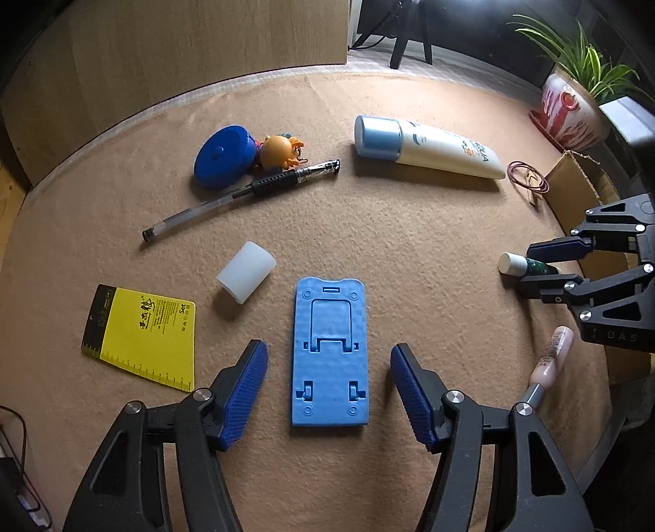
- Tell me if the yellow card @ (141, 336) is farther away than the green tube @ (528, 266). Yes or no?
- no
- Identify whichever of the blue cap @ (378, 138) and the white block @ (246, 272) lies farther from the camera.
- the blue cap
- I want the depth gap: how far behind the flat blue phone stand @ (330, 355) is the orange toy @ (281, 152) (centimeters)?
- 3.7cm
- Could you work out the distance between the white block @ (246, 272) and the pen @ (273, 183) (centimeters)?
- 7.1cm
